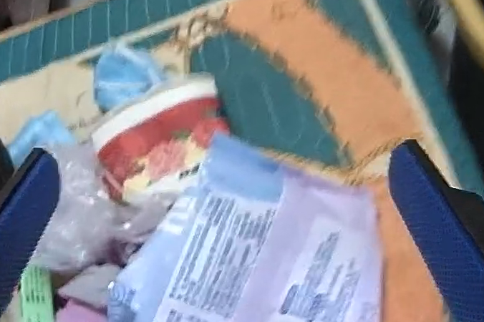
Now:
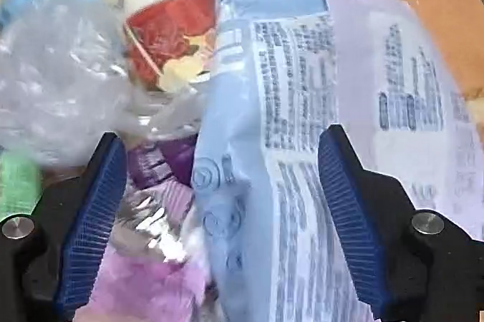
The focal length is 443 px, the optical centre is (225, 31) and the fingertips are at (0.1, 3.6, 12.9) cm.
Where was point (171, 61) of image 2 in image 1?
[127, 180]
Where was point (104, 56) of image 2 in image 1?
[90, 185]
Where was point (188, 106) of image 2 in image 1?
[154, 214]
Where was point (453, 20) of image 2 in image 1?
[355, 92]
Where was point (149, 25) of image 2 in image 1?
[110, 156]
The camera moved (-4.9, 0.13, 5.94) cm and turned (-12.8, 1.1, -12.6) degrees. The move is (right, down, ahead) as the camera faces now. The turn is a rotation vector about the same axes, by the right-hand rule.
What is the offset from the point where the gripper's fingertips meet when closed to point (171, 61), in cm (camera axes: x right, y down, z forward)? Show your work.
Match in image 1: (127, 180)
Lens distortion: too large to triangulate
Depth ~ 20.2 cm
Right of the camera = (x - centre x) * depth / focal length = (171 - 225) * 20.2 / 443 = -2.5 cm
Down from the camera = (y - centre y) * depth / focal length = (61 - 31) * 20.2 / 443 = 1.4 cm
Offset = (right, down, depth) - fingertips = (-2.5, 1.4, 20.2) - (0.1, 3.6, 12.9) = (-2.6, -2.2, 7.3) cm
Would the fingertips close on that exact spot? no
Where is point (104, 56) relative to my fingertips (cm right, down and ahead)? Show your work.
Match in image 1: (90, 185)
Lens distortion: too large to triangulate
Depth ~ 18.3 cm
Right of the camera = (x - centre x) * depth / focal length = (104 - 225) * 18.3 / 443 = -5.0 cm
Down from the camera = (y - centre y) * depth / focal length = (56 - 31) * 18.3 / 443 = 1.0 cm
Offset = (right, down, depth) - fingertips = (-5.0, 1.0, 18.3) - (0.1, 3.6, 12.9) = (-5.1, -2.6, 5.4) cm
Would the fingertips close on that exact spot? no
